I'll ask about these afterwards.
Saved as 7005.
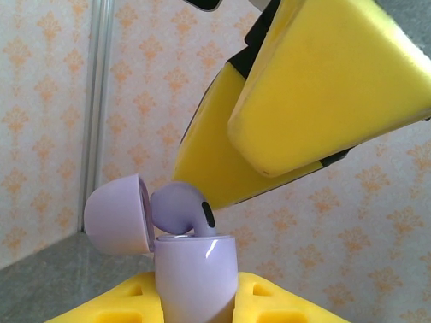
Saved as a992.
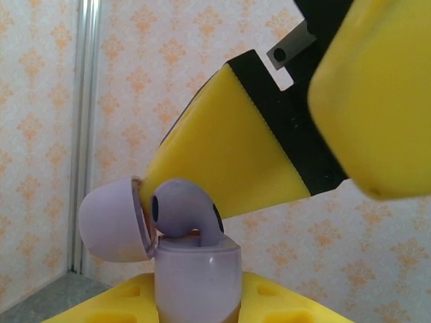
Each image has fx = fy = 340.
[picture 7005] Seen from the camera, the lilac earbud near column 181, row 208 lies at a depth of 81mm.
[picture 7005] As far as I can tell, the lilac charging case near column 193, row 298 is 71mm from the camera.
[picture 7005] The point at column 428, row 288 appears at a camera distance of 631mm.
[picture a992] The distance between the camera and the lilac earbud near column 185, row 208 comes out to 75mm.
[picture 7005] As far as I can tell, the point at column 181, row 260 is 73mm from the camera.
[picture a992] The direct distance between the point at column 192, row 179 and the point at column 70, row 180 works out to 743mm.
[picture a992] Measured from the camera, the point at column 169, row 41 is 685mm away.
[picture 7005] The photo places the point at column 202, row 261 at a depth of 72mm.
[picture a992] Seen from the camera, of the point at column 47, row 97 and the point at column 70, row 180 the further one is the point at column 70, row 180.
